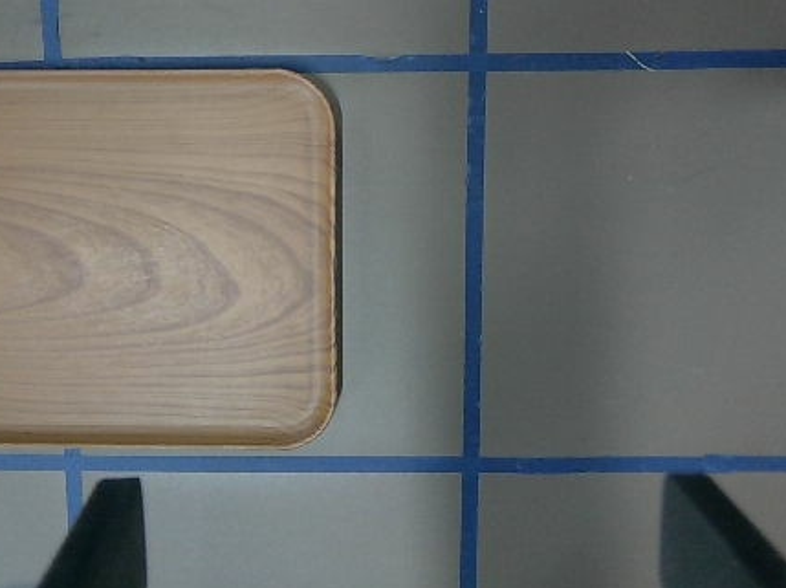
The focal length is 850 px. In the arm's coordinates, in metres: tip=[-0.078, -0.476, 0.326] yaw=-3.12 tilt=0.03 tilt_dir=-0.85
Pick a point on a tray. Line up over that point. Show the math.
Tray: pixel (59, 257)
Where the gripper would land: (369, 239)
Error right in the picture ≈ -0.184 m
Error up in the picture ≈ -0.007 m
Picture right, in the arm's axes = (cos(yaw), sin(yaw)) = (cos(-3.12), sin(-3.12)) = (-1.000, -0.022)
Picture up, in the arm's axes = (-sin(yaw), cos(yaw)) = (0.022, -1.000)
Move = error right * picture right + error up * picture up = -0.184 * (-1.000, -0.022) + (-0.007) * (0.022, -1.000) = (0.184, 0.011) m
Goal = tip + move = (-0.078, -0.476) + (0.184, 0.011) = (0.106, -0.465) m
Distance to move = sqrt(0.184^2 + 0.011^2) = 0.184 m
Lined up already (within 0.02 m)? 0.184 >= 0.02, so no
